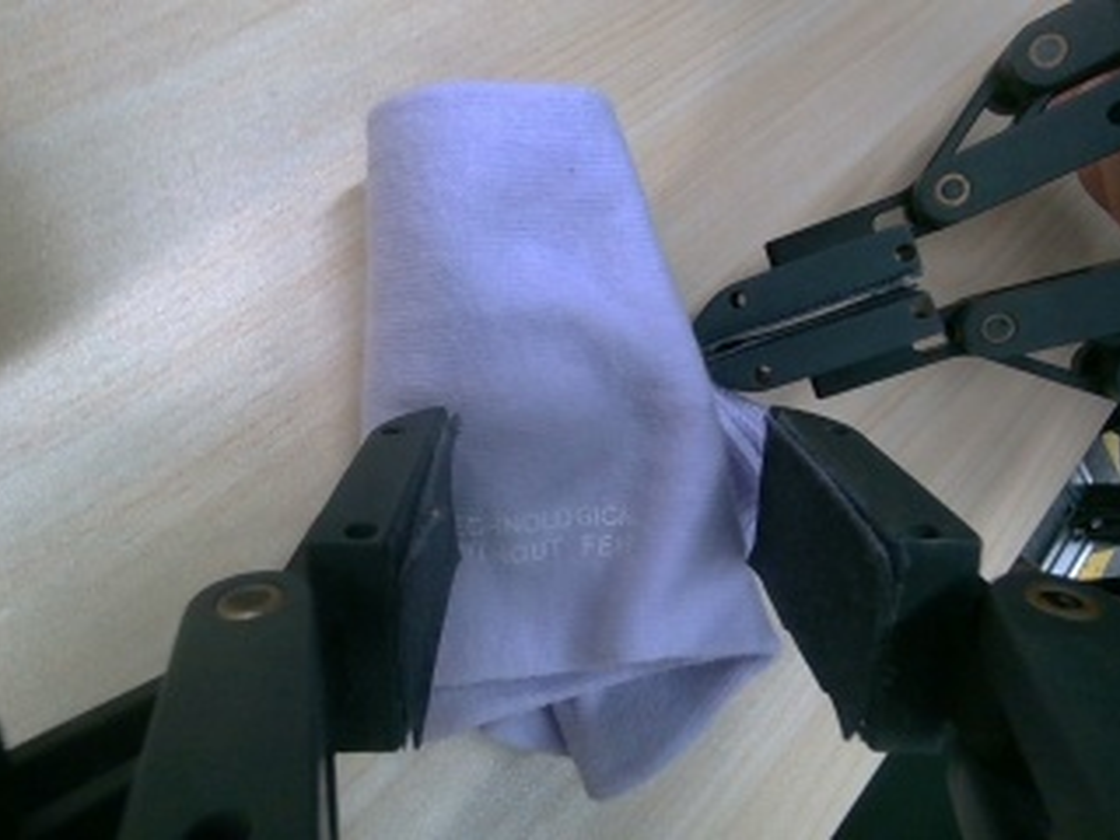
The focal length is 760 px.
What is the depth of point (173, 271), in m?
0.11
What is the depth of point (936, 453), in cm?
18.5
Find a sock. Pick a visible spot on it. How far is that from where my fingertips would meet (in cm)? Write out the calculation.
Where the fingertips would meet: pixel (597, 471), depth ≈ 11.4 cm
Sock: pixel (544, 404), depth ≈ 9.4 cm
Ahead = object depth - fingertip depth = 9.4 - 11.4 = -2.0 cm
Right of the fingertips ≈ -0.8 cm
Down from the fingertips ≈ -0.9 cm
Total distance = √(ahead² + right² + down²) = √((-2.0)² + (-0.8)² + (-0.9)²) = 2.3 cm
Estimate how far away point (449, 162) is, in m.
0.09
